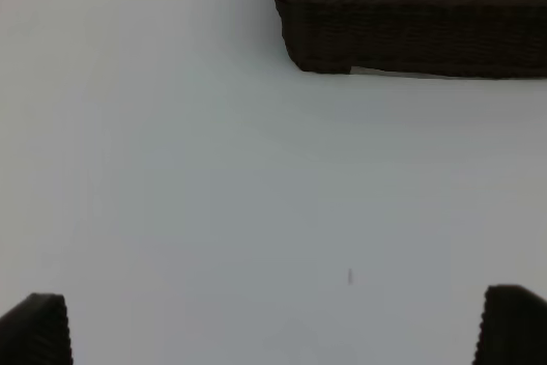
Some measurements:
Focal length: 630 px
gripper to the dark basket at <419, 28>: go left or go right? right
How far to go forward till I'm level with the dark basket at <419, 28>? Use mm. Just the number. 382
